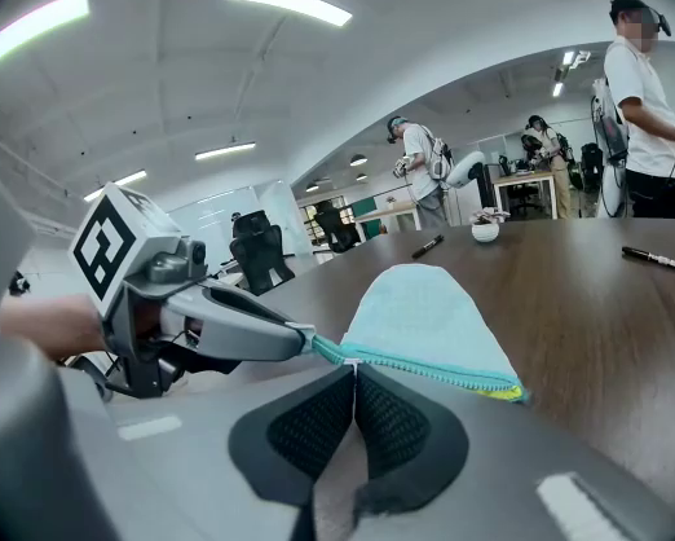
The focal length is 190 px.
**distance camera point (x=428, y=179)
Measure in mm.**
1599

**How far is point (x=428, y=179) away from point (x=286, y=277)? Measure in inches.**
65.6

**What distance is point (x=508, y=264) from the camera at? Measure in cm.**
25.1

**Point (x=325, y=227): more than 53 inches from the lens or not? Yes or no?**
Yes

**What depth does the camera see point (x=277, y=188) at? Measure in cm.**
492.5

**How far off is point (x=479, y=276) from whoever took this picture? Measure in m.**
0.262

